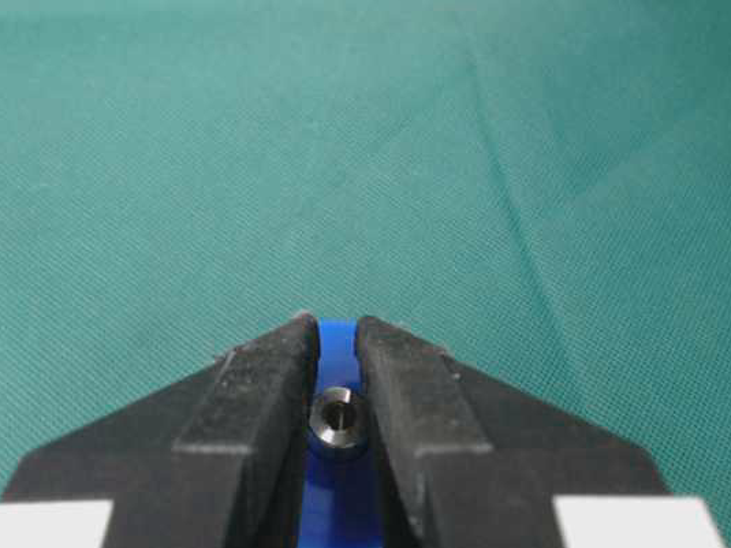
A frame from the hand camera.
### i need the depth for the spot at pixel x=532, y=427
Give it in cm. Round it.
Depth: 9 cm.

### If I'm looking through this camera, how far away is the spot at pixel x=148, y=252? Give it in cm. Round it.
24 cm or so.

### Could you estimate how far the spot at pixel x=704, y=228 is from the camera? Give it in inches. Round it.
I'd estimate 10 in.

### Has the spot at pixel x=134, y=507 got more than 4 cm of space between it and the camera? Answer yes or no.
Yes

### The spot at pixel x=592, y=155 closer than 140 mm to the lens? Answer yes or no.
No

